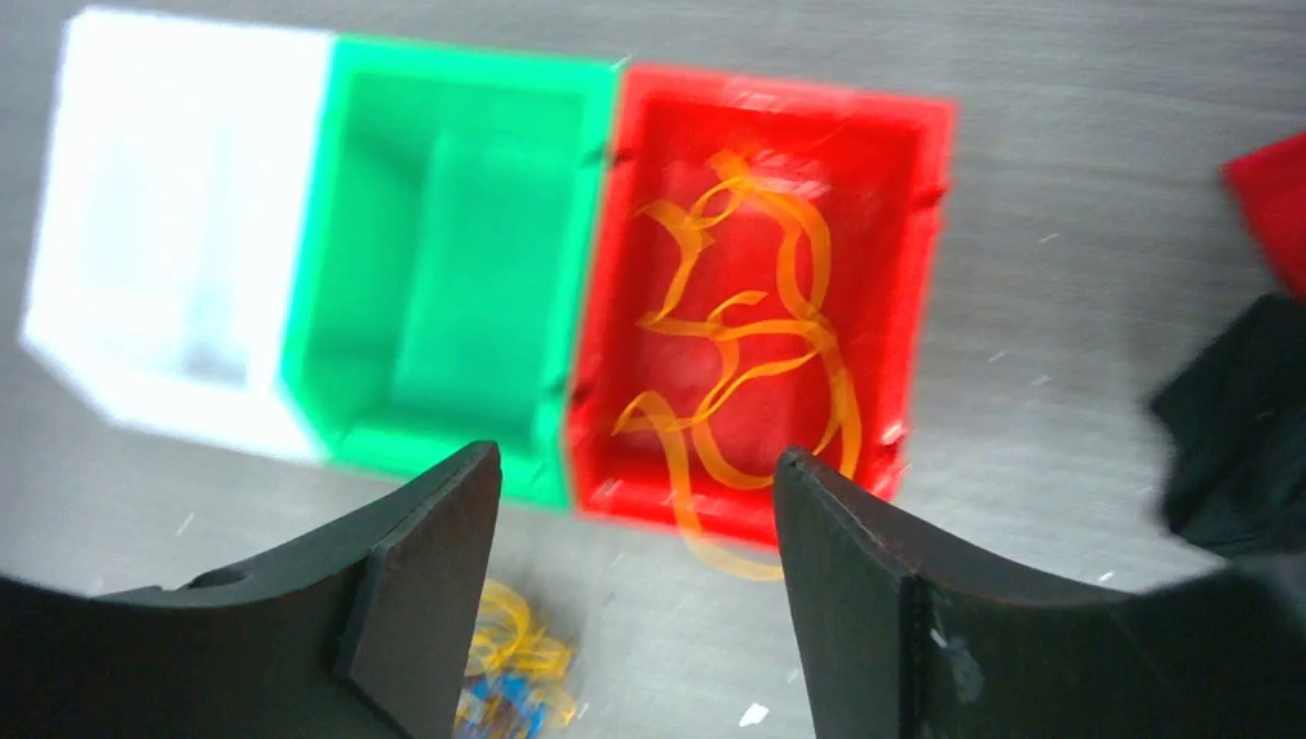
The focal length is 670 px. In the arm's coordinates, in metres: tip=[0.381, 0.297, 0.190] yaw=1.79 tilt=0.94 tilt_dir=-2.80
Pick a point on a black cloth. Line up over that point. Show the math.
Black cloth: at (1231, 407)
Spot straight below the gripper: (694, 436)
Gap right in the image ≈ 0.219 m
Gap up in the image ≈ 0.014 m
Image right, in the arm's axes = (cos(yaw), sin(yaw)) = (cos(1.79), sin(1.79)) = (-0.217, 0.976)
Image up, in the arm's axes = (-sin(yaw), cos(yaw)) = (-0.976, -0.217)
Move = gap right × image right + gap up × image up = 0.219 × (-0.217, 0.976) + 0.014 × (-0.976, -0.217) = (-0.061, 0.211) m
Goal = tip + move = (0.381, 0.297) + (-0.061, 0.211) = (0.320, 0.508) m
Distance to move = √((-0.061)² + 0.211²) = 0.220 m
Lined up before moving (within 0.02 m)? 0.220 ≥ 0.02, so no
